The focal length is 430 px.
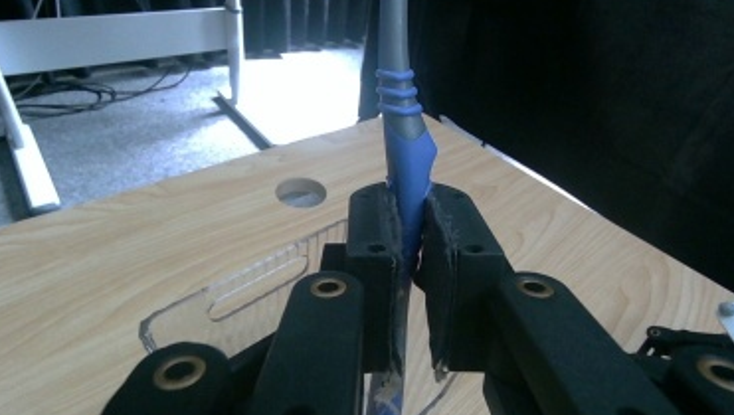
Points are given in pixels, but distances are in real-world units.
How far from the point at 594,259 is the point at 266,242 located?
0.305 m

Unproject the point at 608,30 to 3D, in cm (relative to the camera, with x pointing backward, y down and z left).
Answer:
(-111.9, -46.4, -63.2)

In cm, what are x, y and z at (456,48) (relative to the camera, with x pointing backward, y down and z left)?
(-150.4, -55.9, -31.2)

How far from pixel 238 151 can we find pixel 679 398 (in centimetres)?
159.8

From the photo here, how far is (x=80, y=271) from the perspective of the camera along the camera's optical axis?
0.316 m

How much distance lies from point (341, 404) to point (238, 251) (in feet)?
1.049

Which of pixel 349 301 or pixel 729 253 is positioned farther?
pixel 729 253

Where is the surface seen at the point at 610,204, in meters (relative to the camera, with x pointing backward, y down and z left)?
(-1.242, -0.009, -0.706)

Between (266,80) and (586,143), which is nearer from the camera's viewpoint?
(586,143)

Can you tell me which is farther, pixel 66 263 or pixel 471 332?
pixel 66 263

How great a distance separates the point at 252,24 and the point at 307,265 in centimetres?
227.5

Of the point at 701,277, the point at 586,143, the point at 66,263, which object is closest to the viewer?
the point at 66,263

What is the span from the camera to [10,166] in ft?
4.395

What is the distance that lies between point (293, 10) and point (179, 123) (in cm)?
103.3

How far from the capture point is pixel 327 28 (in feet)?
8.118

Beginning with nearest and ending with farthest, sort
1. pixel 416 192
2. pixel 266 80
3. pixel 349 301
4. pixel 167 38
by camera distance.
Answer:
pixel 349 301
pixel 416 192
pixel 167 38
pixel 266 80

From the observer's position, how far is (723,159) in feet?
3.313

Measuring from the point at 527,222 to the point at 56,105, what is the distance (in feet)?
6.053

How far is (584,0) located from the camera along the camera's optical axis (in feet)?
3.751

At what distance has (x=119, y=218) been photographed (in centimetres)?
36.6

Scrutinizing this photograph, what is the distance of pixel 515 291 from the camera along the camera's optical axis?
71mm

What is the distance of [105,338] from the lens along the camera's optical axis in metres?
0.277

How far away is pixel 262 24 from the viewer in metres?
2.223
